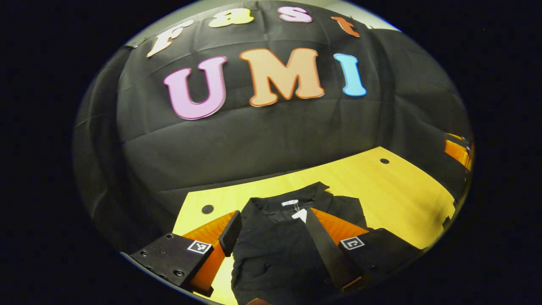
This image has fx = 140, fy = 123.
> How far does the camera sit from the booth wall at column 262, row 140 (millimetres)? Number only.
561
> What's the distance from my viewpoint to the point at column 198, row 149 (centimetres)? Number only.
52.4
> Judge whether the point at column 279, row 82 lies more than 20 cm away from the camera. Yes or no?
yes
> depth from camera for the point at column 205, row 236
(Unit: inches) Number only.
3.1
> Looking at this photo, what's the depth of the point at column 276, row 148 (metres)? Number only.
0.587
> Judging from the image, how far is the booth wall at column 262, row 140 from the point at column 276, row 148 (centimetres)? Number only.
7.8
